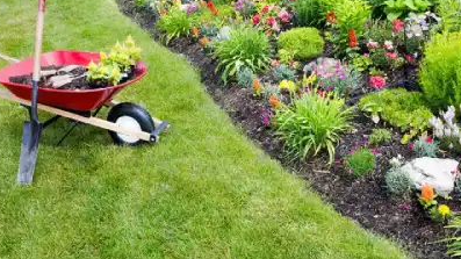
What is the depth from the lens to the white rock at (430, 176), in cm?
296.1
